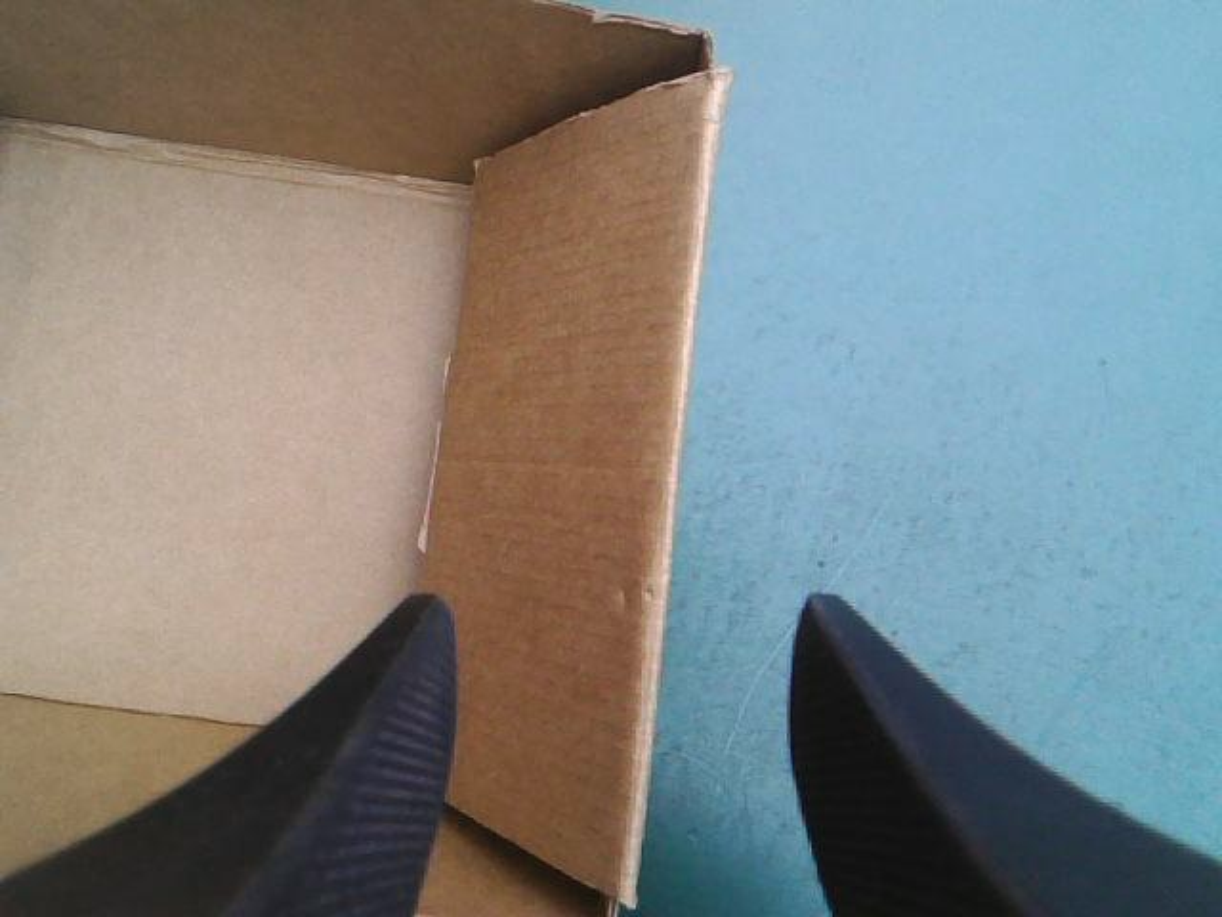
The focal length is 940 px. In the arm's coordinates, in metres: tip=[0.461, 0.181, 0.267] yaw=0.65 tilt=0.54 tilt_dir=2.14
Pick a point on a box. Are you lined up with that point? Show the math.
Box: pixel (350, 266)
Spot straight below the gripper: (595, 631)
Offset right in the image ≈ -0.077 m
Offset up in the image ≈ 0.109 m
Image right, in the arm's axes = (cos(yaw), sin(yaw)) = (cos(0.65), sin(0.65)) = (0.796, 0.605)
Image up, in the arm's axes = (-sin(yaw), cos(yaw)) = (-0.605, 0.796)
Move = offset right * image right + offset up * image up = -0.077 * (0.796, 0.605) + 0.109 * (-0.605, 0.796) = (-0.127, 0.040) m
Goal = tip + move = (0.461, 0.181) + (-0.127, 0.040) = (0.334, 0.221) m
Length of the move = sqrt((-0.127)^2 + 0.040^2) = 0.133 m
Lined up (within 0.02 m)? 0.133 >= 0.02, so no
